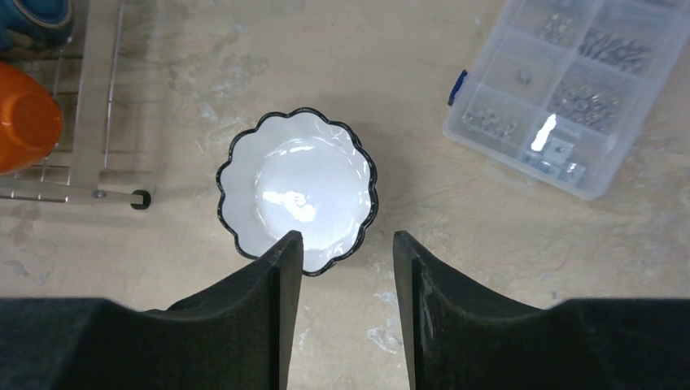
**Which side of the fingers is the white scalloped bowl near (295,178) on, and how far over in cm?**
5.4 cm to the left

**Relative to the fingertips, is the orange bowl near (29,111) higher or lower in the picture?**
Higher

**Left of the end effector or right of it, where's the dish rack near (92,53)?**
Left

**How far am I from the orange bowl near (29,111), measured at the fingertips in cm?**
Around 36.8 cm

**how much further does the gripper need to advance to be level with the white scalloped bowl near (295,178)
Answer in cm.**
Around 15.6 cm

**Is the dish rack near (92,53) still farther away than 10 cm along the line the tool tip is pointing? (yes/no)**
Yes

